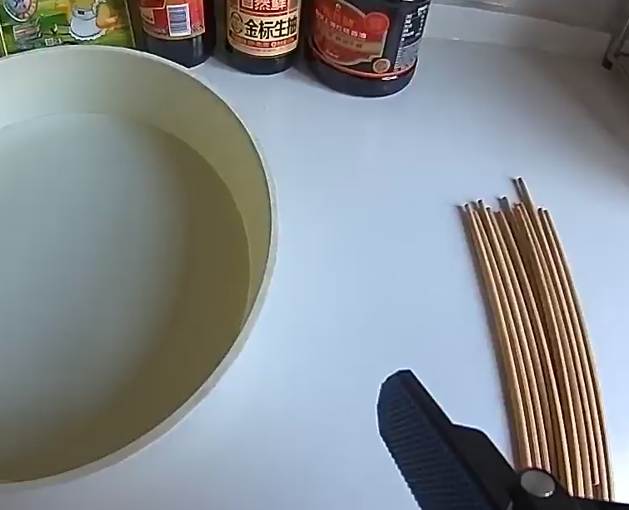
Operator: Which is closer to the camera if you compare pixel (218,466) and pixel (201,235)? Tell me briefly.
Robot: Pixel (218,466) is the nearer one.
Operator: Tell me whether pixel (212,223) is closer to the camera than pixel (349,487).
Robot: No.
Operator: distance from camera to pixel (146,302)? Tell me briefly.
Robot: 27.5 cm.
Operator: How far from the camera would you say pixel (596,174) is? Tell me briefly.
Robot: 42.0 cm or so.
